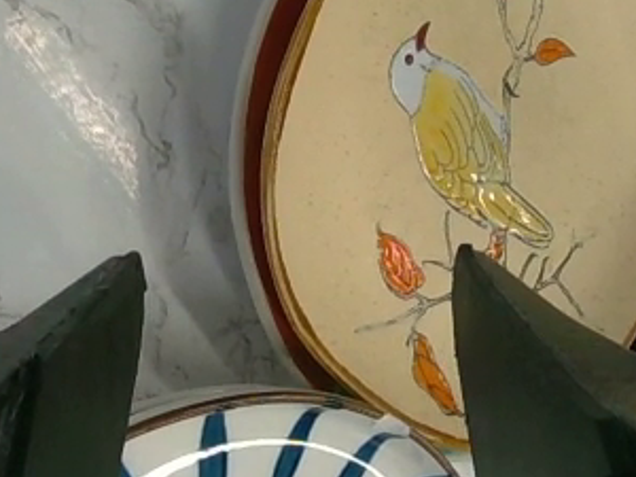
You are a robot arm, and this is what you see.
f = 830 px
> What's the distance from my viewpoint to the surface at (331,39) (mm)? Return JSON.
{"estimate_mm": 232}
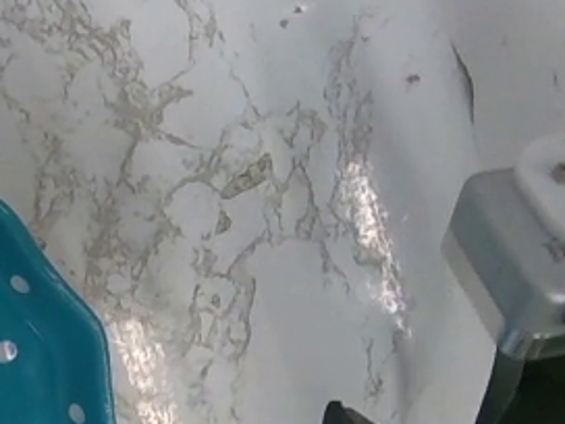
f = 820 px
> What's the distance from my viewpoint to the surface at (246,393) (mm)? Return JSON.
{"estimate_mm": 323}
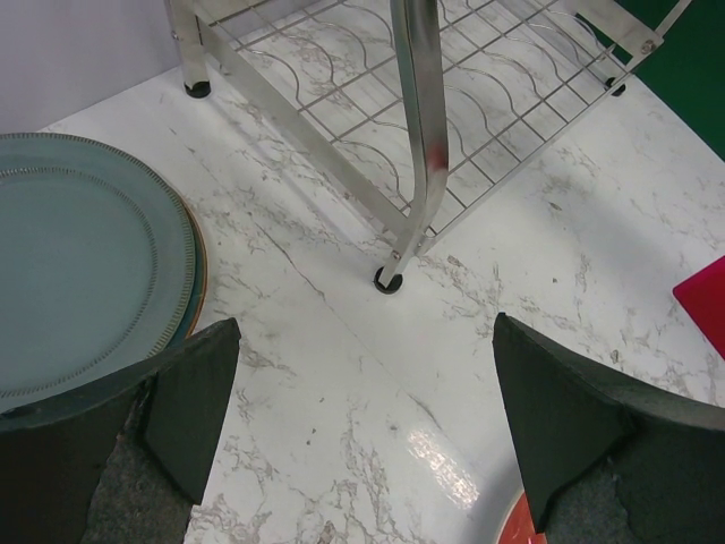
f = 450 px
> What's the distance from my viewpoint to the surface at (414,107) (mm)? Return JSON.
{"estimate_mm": 207}
